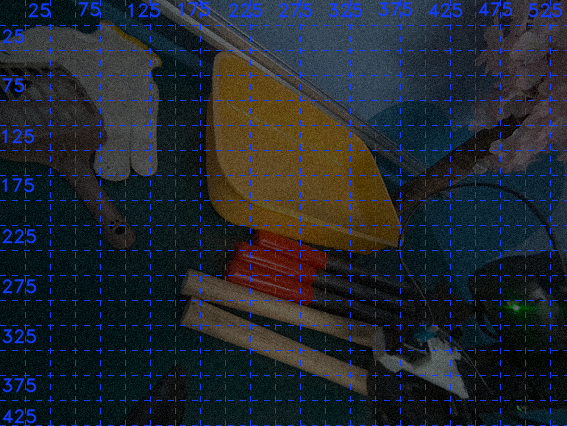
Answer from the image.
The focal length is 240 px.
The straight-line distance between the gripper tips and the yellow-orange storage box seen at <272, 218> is 18.6 cm.
